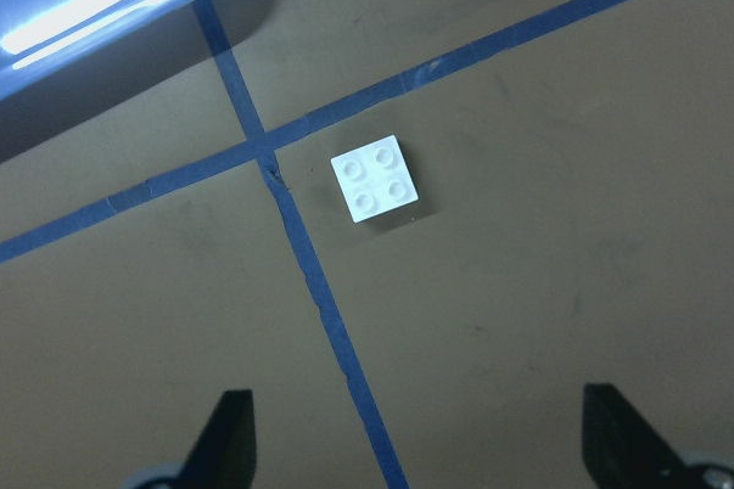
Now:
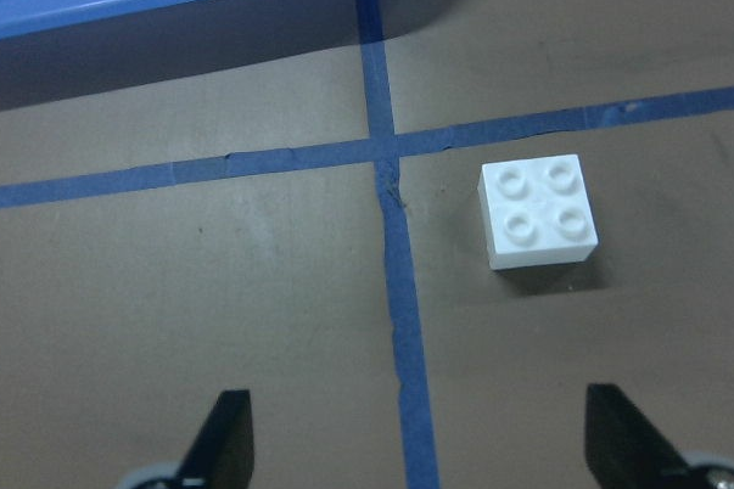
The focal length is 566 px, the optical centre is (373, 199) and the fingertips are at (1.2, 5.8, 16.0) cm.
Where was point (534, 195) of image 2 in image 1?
[370, 174]
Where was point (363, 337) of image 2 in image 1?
[287, 287]
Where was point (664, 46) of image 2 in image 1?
[452, 1]
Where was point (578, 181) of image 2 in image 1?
[398, 157]
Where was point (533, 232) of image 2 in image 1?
[374, 202]
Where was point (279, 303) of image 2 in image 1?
[226, 281]
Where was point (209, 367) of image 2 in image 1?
[198, 338]
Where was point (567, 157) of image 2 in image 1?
[387, 138]
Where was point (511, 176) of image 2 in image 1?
[352, 164]
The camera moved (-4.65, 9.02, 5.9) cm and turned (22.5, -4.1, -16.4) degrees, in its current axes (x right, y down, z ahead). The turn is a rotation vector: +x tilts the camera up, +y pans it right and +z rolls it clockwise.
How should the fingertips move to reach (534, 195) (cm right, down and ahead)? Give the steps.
Match in image 1: (370, 174)
Lens distortion: small
Corrected for the turn = (370, 174) rotated by (-22.5, 4.1, 16.4) degrees = (386, 408)
Disparity in y = 408 - 195 = 213 px
Pixels from centre = 408 - 199 = 209 px
Depth = (focal length · move down - pixels from centre · move ahead) / disparity = (566 · 9.02 - 209 · 5.9) / 213 = (5105.32 - 1233.1) / 213 = 3872.22 / 213 = 18.2 cm
Right of the camera = (x - centre x) · depth / focal length = (534 - 373) · 18.2 / 566 = 5.2 cm
Down from the camera = (y - centre y) · depth / focal length = (195 - 199) · 18.2 / 566 = -0.1 cm
Offset = (right, down, depth) - fingertips = (5.2, -0.1, 18.2) - (1.2, 5.8, 16.0) = (4.0, -5.9, 2.2) cm
Would closing now pinch that exact spot? no
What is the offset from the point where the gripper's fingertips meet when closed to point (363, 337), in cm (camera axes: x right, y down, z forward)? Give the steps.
Match in image 1: (287, 287)
Lens distortion: small
Corrected for the turn = (287, 287) rotated by (-22.5, 4.1, 16.4) degrees = (260, 510)
Disparity in y = 510 - 337 = 173 px
Pixels from centre = 510 - 199 = 311 px
Depth = (focal length · move down - pixels from centre · move ahead) / disparity = (566 · 9.02 - 311 · 5.9) / 173 = (5105.32 - 1834.9) / 173 = 3270.42 / 173 = 18.9 cm
Right of the camera = (x - centre x) · depth / focal length = (363 - 373) · 18.9 / 566 = -0.3 cm
Down from the camera = (y - centre y) · depth / focal length = (337 - 199) · 18.9 / 566 = 4.6 cm
Offset = (right, down, depth) - fingertips = (-0.3, 4.6, 18.9) - (1.2, 5.8, 16.0) = (-1.5, -1.2, 2.9) cm
Would closing now pinch that exact spot? no
